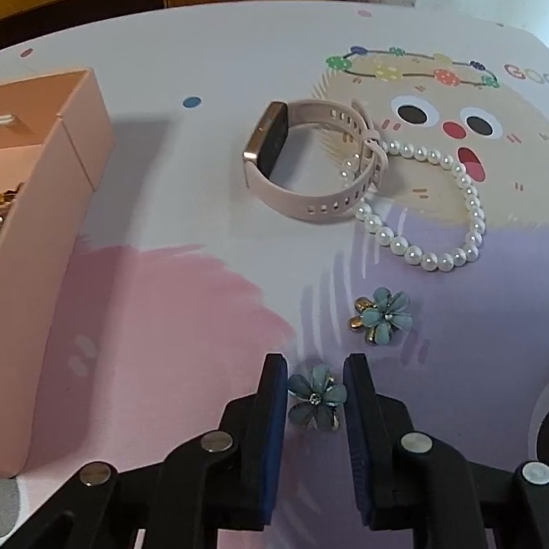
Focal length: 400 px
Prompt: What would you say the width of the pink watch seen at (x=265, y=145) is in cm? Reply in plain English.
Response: The width across the pink watch seen at (x=265, y=145) works out to 6.0 cm.

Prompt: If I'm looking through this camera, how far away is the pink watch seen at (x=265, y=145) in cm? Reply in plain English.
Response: The pink watch seen at (x=265, y=145) has a depth from the camera of 16.4 cm.

